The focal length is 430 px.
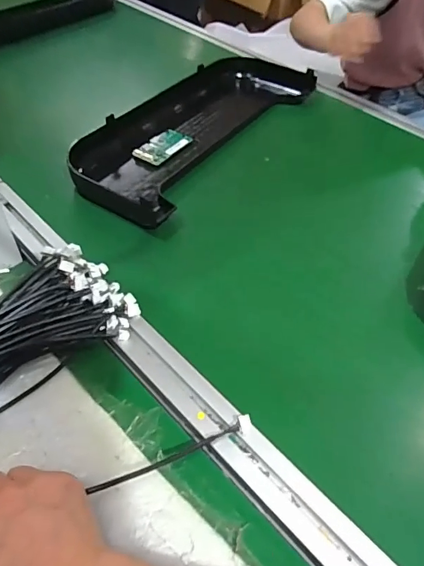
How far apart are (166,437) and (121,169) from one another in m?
0.429

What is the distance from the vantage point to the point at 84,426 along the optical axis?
0.370 metres

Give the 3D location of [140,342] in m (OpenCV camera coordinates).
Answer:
(-0.073, 0.060, 0.436)

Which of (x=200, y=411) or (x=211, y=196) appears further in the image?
(x=211, y=196)

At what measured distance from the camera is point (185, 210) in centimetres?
57.8

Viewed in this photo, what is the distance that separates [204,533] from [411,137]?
0.698m

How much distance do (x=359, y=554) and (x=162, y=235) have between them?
392 millimetres

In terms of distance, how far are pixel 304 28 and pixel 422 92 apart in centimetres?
47.2

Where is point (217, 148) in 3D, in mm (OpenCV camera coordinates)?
(9, -221, 702)

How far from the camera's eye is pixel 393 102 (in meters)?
1.160

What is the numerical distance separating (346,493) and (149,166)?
1.647ft

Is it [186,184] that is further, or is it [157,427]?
[186,184]

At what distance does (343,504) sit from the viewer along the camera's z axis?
1.357 ft

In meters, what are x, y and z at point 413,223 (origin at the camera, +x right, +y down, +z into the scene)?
(0.270, -0.079, 0.572)

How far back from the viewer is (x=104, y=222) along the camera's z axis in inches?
21.86

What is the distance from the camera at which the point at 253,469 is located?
36.8 cm

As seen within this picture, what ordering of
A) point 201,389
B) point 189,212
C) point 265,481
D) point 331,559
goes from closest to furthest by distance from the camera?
point 331,559
point 265,481
point 201,389
point 189,212

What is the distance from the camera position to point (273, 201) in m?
0.618

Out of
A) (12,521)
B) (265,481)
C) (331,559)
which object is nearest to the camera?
(12,521)

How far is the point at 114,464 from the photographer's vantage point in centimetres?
34.8

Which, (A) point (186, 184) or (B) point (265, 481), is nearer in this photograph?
(B) point (265, 481)

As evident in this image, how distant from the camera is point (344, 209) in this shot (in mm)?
603

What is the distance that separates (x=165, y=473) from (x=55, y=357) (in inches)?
6.11
